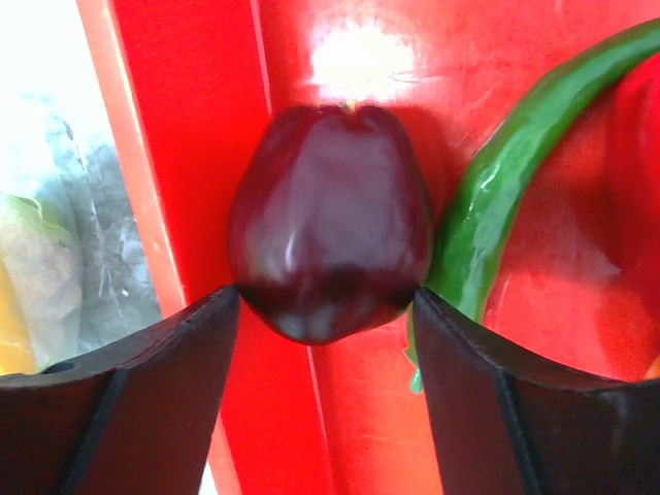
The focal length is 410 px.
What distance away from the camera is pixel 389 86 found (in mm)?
165

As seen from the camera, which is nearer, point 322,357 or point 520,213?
point 520,213

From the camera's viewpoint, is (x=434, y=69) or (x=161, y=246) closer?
(x=161, y=246)

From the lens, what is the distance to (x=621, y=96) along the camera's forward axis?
12.4 centimetres

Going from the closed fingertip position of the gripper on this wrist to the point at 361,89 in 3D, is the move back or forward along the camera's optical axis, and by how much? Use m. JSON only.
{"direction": "forward", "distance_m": 0.020}

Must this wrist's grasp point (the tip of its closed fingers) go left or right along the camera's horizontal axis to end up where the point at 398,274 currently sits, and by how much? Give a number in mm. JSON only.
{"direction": "right", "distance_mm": 25}

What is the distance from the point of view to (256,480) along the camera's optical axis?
0.586ft

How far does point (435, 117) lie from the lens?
164 mm

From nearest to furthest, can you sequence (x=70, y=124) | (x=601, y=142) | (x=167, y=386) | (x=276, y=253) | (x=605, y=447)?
1. (x=605, y=447)
2. (x=167, y=386)
3. (x=276, y=253)
4. (x=601, y=142)
5. (x=70, y=124)

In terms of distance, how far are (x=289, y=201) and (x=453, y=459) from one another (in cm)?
8.1

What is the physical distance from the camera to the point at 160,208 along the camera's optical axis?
0.422ft

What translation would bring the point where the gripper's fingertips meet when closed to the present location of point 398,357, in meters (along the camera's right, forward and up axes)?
(0.037, 0.061, -0.040)

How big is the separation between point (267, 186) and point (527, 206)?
0.107 meters

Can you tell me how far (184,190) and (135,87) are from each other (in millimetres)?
34

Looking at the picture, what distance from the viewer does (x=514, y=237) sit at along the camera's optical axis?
0.562 feet

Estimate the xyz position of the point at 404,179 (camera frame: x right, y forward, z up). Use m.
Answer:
(0.022, 0.133, 0.021)

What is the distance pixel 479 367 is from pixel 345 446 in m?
0.195

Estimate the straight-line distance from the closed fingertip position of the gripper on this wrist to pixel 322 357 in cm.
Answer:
8.8

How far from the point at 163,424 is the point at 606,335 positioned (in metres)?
0.178

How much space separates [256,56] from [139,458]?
152mm

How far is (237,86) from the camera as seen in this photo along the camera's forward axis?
6.26 inches

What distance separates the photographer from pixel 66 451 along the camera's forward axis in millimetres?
59

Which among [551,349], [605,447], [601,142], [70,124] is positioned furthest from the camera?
[70,124]

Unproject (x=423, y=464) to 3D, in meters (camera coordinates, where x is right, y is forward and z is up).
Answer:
(0.049, 0.232, -0.127)

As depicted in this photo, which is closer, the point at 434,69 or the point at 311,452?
the point at 434,69

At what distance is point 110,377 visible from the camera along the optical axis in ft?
0.227

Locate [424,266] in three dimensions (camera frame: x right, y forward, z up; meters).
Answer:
(0.030, 0.140, -0.007)
